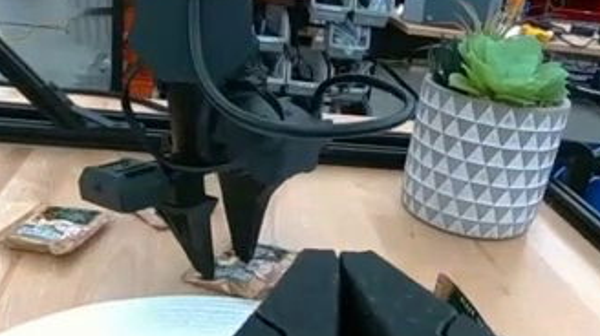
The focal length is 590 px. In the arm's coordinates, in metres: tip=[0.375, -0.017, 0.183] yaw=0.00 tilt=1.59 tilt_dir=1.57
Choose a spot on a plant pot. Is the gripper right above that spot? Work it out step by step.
Plant pot: at (482, 157)
Where the gripper would land: below the picture
Offset right in the picture ≈ 0.174 m
Offset up in the picture ≈ 0.379 m
Picture right, in the arm's axes = (cos(yaw), sin(yaw)) = (cos(0.00), sin(0.00)) = (1.000, 0.000)
Picture up, in the arm's axes = (-sin(yaw), cos(yaw)) = (0.000, 1.000)
Move = offset right * picture right + offset up * picture up = 0.174 * (1.000, 0.000) + 0.379 * (0.000, 1.000) = (0.174, 0.379) m
Goal = tip + move = (0.375, -0.017) + (0.174, 0.379) = (0.549, 0.362) m
Length of the move = sqrt(0.174^2 + 0.379^2) = 0.417 m
Lined up (within 0.02 m)? 0.417 >= 0.02, so no
